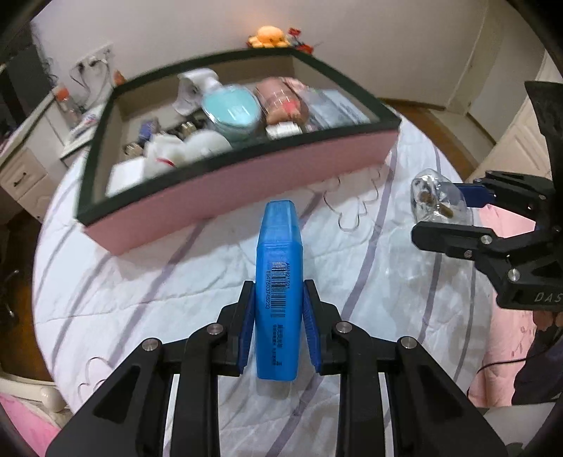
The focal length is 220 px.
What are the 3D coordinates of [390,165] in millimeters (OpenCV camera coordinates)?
(121, -71, 200)

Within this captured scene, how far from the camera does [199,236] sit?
0.502 feet

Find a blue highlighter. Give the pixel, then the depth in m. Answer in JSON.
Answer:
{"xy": [279, 246], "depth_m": 0.115}

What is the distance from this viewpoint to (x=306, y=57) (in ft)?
0.752

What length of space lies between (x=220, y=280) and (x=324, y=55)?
5.241 feet

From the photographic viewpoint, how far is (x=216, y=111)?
0.171m

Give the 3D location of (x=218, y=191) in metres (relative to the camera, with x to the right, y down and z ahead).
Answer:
(-0.038, -0.026, 0.137)

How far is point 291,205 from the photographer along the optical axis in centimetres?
14.2

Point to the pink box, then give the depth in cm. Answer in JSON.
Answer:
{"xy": [239, 197], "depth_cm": 15.2}

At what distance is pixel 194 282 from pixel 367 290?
0.396 feet

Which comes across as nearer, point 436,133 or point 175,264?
point 175,264

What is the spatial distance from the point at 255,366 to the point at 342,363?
2.77 inches

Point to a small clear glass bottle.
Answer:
(431, 197)

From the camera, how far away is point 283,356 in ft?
0.327

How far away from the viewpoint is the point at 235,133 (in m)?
0.172

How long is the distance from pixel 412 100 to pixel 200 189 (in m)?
2.573

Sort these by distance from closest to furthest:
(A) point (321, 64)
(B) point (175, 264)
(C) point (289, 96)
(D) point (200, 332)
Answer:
1. (D) point (200, 332)
2. (B) point (175, 264)
3. (C) point (289, 96)
4. (A) point (321, 64)

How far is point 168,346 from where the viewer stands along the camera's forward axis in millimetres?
69

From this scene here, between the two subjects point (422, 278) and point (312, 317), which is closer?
point (312, 317)

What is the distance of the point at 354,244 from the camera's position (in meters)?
0.157
